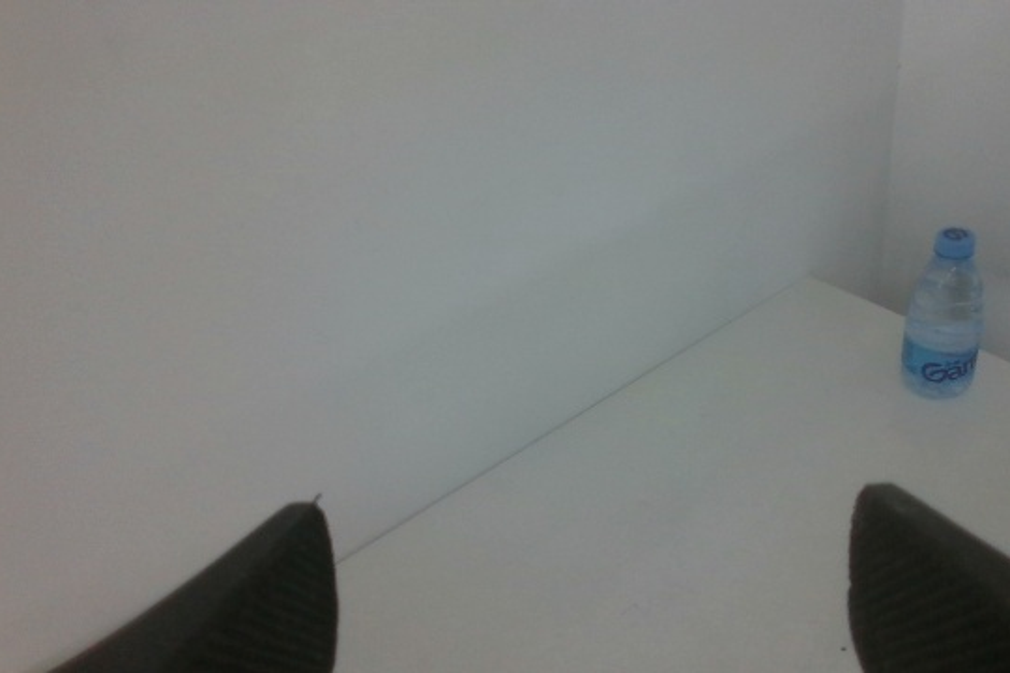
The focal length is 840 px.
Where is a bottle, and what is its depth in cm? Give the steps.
Location: (943, 328)
Opposite edges: (933, 398), (957, 229)
Span in the image = sqrt((957 - 933)**2 + (398 - 229)**2) = 171 px
True span ~ 15.7 cm
Distance from the camera = focal length * true span / span in the image = 840 * 15.7 / 171 = 77.1 cm
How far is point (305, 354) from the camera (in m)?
0.617
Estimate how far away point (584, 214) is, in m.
0.719
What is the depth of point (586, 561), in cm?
69.1
